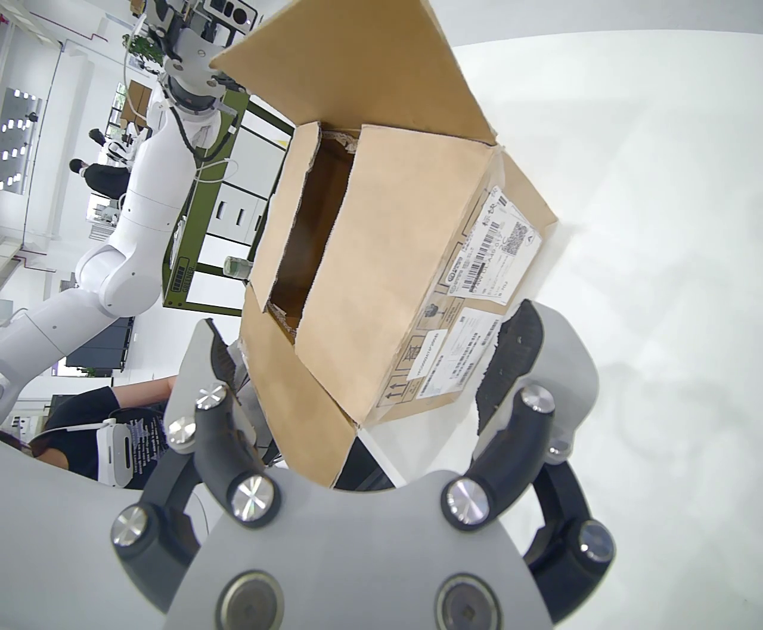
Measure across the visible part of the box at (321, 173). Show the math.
Actual span ≈ 38.7 cm
Opposite edges: (242, 41), (455, 397)
Span in the image = √((455 - 242)² + (397 - 41)²) = 415 px
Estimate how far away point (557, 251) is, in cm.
28.3
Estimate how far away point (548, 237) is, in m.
0.290
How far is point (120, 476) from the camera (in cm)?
62.3
